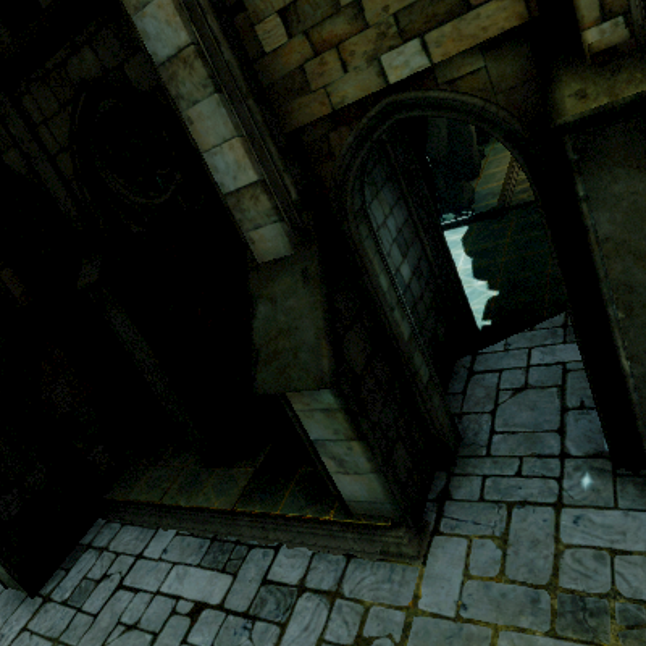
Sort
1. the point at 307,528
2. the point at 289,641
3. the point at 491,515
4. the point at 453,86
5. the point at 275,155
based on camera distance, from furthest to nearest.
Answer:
the point at 307,528 → the point at 491,515 → the point at 289,641 → the point at 275,155 → the point at 453,86

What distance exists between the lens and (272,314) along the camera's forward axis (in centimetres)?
535

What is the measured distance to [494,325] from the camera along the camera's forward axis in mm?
13360

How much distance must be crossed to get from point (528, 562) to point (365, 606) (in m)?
1.72

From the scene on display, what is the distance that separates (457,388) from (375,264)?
127 inches

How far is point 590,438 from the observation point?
652 centimetres

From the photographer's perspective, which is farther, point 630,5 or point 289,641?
point 289,641

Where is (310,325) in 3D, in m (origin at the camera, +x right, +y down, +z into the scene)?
(-0.16, 0.02, 5.10)

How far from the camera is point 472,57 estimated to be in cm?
425

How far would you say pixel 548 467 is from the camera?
6387mm

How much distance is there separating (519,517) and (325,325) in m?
3.07

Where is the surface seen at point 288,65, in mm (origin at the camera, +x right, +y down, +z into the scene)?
(-350, -2362, 4678)

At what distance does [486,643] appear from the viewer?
4999 mm

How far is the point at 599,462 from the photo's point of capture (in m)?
6.20

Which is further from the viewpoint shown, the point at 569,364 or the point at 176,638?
the point at 569,364

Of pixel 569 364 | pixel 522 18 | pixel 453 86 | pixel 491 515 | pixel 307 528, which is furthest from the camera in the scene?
pixel 569 364

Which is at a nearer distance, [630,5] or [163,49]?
[630,5]

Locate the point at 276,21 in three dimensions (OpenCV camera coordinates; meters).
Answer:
(-0.44, -2.66, 4.49)

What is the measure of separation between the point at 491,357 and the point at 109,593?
6776 mm

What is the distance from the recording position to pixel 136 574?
738 cm

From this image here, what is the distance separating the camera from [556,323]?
8.64 metres

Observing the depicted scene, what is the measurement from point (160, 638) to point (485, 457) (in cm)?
463

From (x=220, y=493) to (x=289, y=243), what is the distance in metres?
4.37
